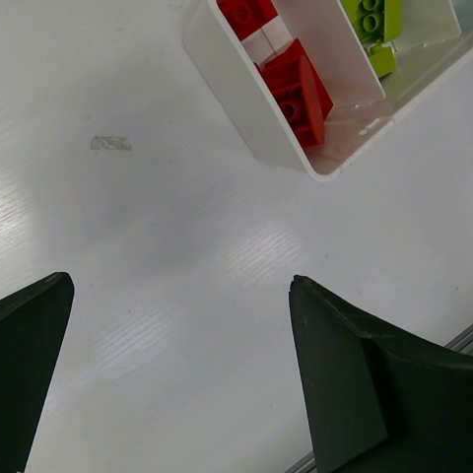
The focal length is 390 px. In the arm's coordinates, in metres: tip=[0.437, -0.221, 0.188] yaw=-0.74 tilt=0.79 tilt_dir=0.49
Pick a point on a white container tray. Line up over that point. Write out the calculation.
White container tray: at (444, 32)
Spot straight below the gripper: (114, 231)
Error right in the image ≈ 0.242 m
Error up in the image ≈ 0.155 m
Image right, in the arm's axes = (cos(yaw), sin(yaw)) = (cos(-0.74), sin(-0.74)) = (0.738, -0.674)
Image up, in the arm's axes = (-sin(yaw), cos(yaw)) = (0.674, 0.738)
Move = error right × image right + error up × image up = 0.242 × (0.738, -0.674) + 0.155 × (0.674, 0.738) = (0.283, -0.049) m
New position = tip + move = (0.437, -0.221) + (0.283, -0.049) = (0.720, -0.270) m
Length of the move = √(0.283² + (-0.049)²) = 0.287 m
Lined up to begin with (within 0.02 m)? 0.287 ≥ 0.02, so no
